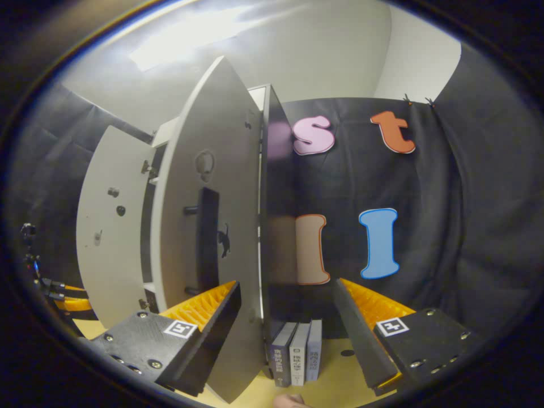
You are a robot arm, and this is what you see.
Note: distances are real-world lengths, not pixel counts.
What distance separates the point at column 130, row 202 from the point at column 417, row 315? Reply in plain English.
About 72 cm apart.
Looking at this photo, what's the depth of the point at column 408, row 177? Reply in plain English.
Roughly 57 cm.
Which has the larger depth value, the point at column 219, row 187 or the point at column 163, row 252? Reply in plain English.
The point at column 219, row 187 lies farther out.
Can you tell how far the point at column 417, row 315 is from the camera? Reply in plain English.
6 cm or so.
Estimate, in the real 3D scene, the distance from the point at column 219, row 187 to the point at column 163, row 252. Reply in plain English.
Just about 13 cm.
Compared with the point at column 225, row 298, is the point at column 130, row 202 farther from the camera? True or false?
True
